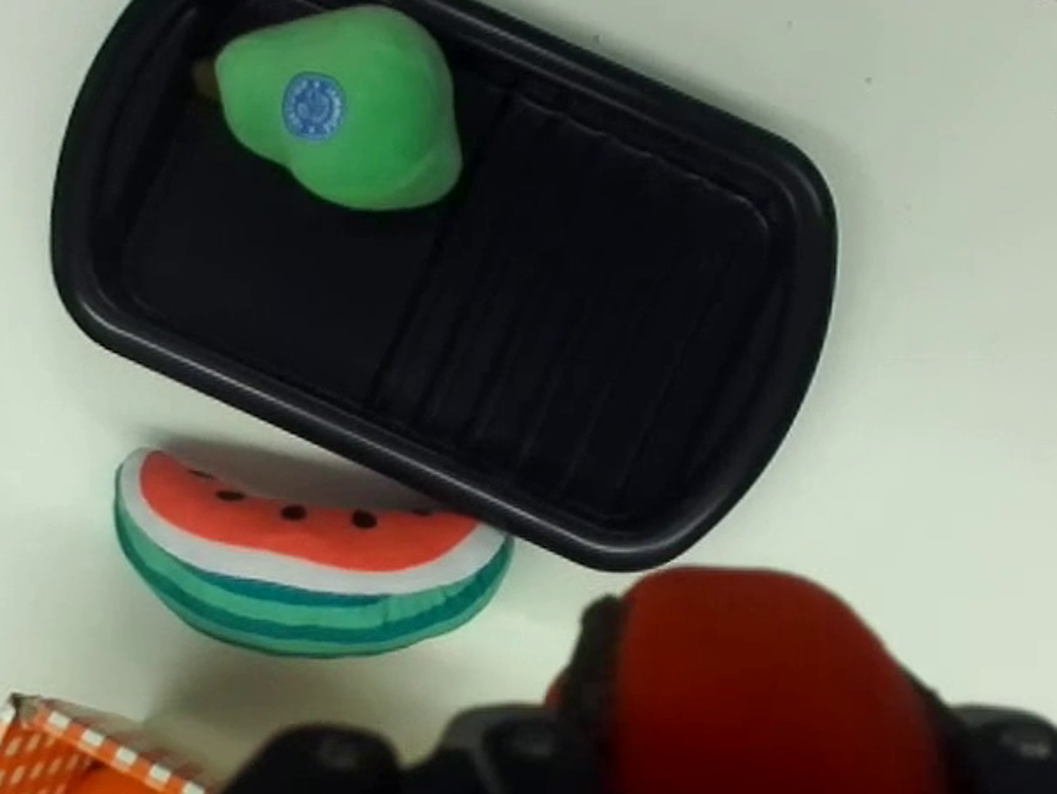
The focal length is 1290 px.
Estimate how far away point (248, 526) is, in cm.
40.9
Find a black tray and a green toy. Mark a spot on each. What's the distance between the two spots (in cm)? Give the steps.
Black tray: pixel (536, 343), depth ≈ 44.5 cm
Green toy: pixel (332, 85), depth ≈ 38.9 cm
Gap in the image plane ≈ 9.6 cm
Depth gap = 44.5 - 38.9 = 5.6 cm
Distance = √(gap in the image plane² + depth gap²) = √(9.6² + 5.6²) = 11.1 cm
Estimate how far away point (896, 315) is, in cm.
44.8
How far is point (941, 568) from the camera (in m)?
0.451
